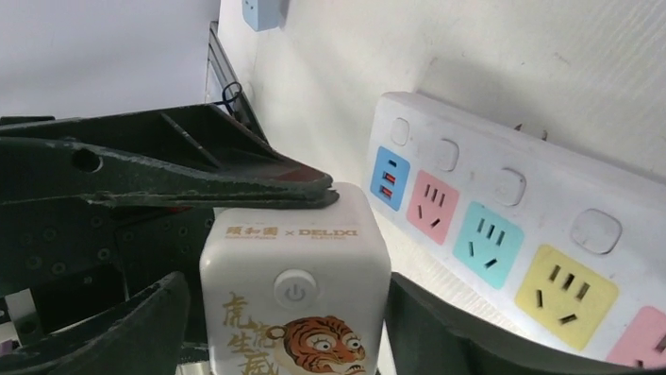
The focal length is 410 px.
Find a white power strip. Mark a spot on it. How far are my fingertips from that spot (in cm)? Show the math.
Where the fingertips would meet: at (288, 276), depth ≈ 14.9 cm
White power strip: at (557, 230), depth ≈ 16.5 cm
Forward = object depth - fingertip depth = 16.5 - 14.9 = 1.6 cm
Right of the fingertips ≈ 11.0 cm
Down from the fingertips ≈ -1.6 cm
Distance = √(forward² + right² + down²) = √(1.6² + 11.0² + (-1.6)²) = 11.2 cm
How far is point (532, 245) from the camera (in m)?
0.18
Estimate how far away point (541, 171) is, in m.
0.17
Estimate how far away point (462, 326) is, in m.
0.09
